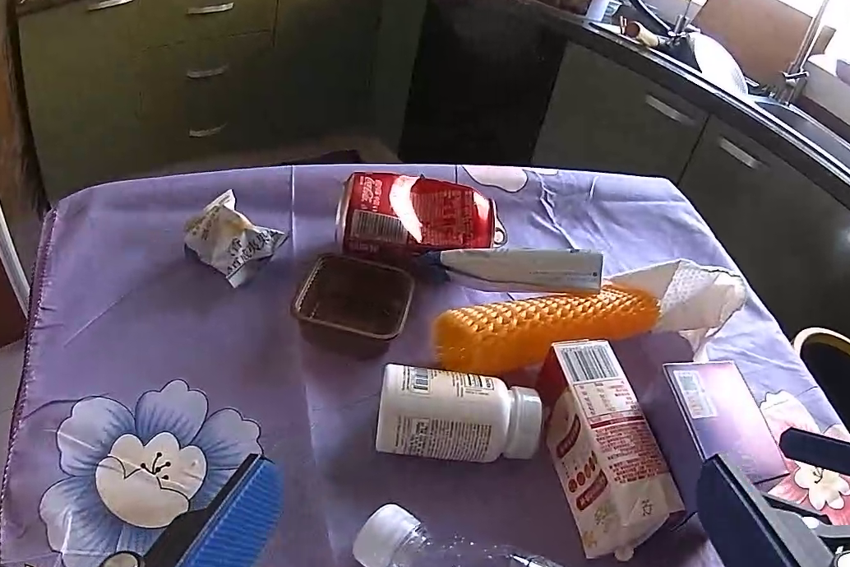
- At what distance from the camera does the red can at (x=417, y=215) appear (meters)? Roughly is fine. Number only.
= 0.35
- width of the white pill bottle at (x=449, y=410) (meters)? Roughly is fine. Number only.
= 0.04
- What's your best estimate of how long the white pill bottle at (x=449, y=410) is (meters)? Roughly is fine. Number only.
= 0.08
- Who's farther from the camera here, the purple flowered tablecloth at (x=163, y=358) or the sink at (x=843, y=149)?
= sink
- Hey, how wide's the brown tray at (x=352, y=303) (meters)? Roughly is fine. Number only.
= 0.07
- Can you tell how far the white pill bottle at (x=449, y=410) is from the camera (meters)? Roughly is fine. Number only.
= 0.24
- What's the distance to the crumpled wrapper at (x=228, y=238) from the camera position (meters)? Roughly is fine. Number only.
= 0.31
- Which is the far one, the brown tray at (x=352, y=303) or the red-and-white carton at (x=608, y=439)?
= brown tray
